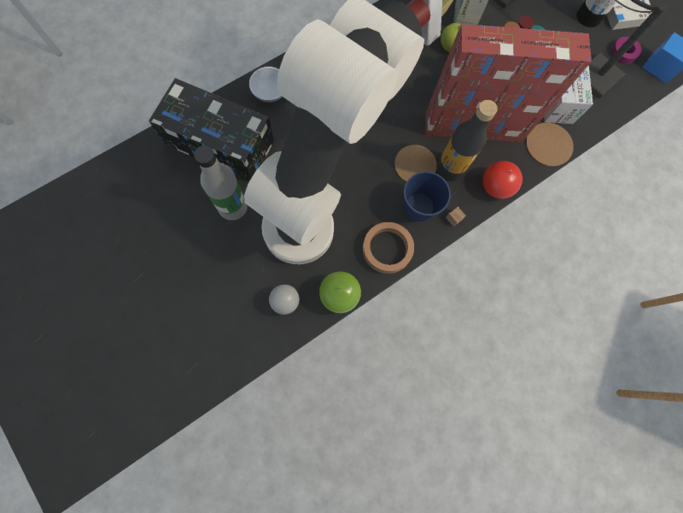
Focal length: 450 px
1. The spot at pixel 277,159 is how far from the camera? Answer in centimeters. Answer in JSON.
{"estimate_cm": 71.7}
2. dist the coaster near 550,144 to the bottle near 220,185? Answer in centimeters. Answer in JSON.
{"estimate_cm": 70.8}
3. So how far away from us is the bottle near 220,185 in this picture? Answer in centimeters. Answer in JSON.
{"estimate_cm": 77.5}
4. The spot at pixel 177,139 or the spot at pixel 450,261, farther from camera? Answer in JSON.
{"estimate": "spot at pixel 450,261"}
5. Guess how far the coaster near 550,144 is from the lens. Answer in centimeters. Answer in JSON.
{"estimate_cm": 99.1}
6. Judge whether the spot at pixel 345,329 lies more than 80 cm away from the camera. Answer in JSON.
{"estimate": true}
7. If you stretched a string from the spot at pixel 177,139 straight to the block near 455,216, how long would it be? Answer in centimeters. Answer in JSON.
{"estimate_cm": 57.8}
